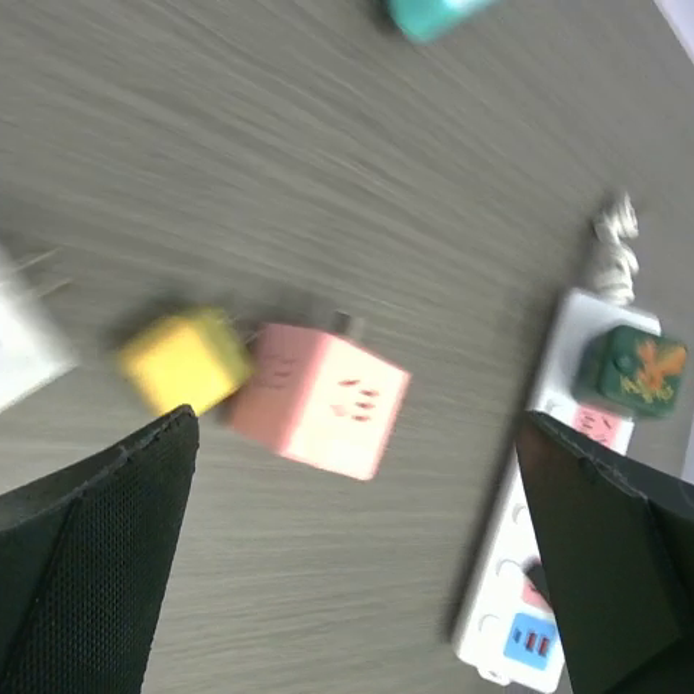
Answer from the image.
> Which side of the plug at (638, 367), left or right, should a spoon go if it must sit between the plug at (638, 367) and the strip at (509, 544) in the picture?
Left.
> Which side of the frame should the arm head for if it wants to touch the strip at (509, 544): right or left?
Right.
